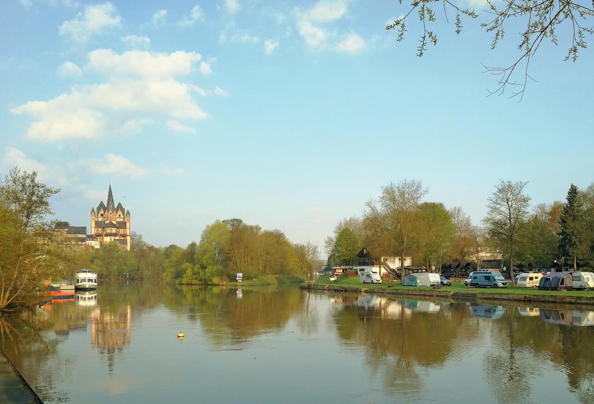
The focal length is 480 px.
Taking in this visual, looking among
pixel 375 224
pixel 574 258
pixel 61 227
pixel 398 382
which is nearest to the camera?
pixel 398 382

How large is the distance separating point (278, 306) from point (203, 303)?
349 inches

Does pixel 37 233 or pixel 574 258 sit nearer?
pixel 37 233

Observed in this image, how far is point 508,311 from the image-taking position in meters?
33.2

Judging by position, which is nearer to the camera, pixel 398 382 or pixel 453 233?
pixel 398 382

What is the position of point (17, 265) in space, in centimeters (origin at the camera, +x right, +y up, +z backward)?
(-1867, -422, -3225)

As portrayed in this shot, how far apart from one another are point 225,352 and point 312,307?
22.1 m

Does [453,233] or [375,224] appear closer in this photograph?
[375,224]

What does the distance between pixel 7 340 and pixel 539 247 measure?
2213 inches

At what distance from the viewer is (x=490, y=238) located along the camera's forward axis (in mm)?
56812

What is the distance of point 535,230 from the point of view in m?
55.1

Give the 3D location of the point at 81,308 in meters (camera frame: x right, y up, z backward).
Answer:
(-18.66, -9.22, -41.84)

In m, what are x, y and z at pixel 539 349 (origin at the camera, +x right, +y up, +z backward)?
(9.38, -5.73, -18.66)

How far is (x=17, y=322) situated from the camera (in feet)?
102

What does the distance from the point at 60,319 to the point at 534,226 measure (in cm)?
5028

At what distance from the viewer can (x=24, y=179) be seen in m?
34.0

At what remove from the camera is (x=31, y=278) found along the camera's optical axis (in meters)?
35.0

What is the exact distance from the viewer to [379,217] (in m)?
64.5

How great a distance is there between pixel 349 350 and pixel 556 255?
5308 cm

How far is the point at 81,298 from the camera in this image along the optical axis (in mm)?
56000

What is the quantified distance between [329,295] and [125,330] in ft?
112

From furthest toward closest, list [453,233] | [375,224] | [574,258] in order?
[453,233] > [375,224] > [574,258]

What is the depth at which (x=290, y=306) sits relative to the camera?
41.2 m
